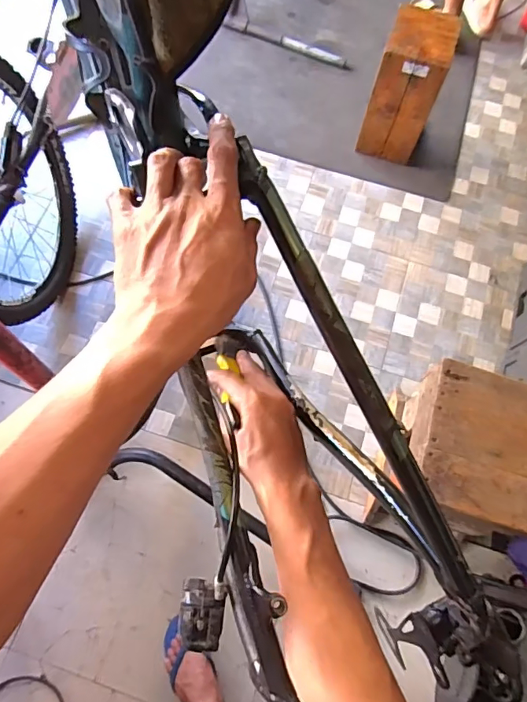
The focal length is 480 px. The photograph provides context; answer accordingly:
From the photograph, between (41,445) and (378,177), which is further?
(378,177)

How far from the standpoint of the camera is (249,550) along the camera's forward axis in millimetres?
327

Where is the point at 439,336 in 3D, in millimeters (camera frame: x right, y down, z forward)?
(535, -43, 1454)

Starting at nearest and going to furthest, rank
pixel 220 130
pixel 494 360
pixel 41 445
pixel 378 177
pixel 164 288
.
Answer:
1. pixel 41 445
2. pixel 164 288
3. pixel 220 130
4. pixel 494 360
5. pixel 378 177

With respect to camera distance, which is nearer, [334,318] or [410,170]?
[334,318]

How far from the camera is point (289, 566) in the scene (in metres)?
0.412

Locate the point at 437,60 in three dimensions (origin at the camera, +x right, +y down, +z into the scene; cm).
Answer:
(48.0, -80.0, 132.2)

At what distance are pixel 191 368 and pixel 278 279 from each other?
123.2 cm

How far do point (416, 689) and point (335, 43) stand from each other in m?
2.188

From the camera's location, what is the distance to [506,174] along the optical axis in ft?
5.592

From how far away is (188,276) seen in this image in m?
0.301

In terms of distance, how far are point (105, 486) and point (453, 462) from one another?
2.966ft

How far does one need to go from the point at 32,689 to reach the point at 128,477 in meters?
0.508

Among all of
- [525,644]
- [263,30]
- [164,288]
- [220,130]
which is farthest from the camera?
[263,30]

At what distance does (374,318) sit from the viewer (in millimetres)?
1498

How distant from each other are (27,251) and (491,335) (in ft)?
4.629

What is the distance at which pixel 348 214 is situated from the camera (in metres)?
1.600

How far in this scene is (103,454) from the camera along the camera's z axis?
25.9 centimetres

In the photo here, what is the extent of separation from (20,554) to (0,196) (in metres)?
0.754

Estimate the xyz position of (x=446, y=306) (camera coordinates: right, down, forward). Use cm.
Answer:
(58.9, -14.4, 153.9)

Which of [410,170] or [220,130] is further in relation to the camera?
[410,170]

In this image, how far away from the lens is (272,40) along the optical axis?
1.880m

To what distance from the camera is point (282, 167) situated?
1.703 metres
